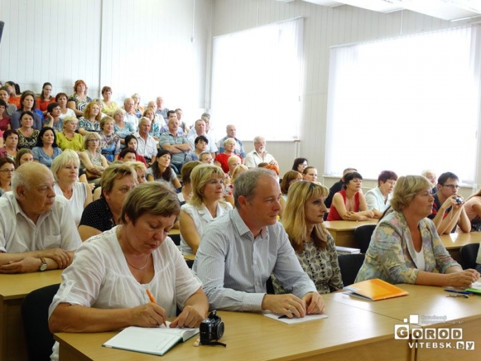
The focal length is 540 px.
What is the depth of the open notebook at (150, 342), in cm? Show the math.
Edges: (102, 345), (198, 329)
True size ≈ 33.0 cm
Size in pixels = √((198 − 102)² + (345 − 329)²) = 97 px
Depth = focal length × true size ÷ size in pixels = 540 × 33.0 ÷ 97 = 183.7 cm
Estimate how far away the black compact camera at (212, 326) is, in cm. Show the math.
Edges: (212, 310), (212, 345)
True size ≈ 12.0 cm
Size in pixels = 345 − 310 = 35 px
Depth = focal length × true size ÷ size in pixels = 540 × 12.0 ÷ 35 = 185.1 cm
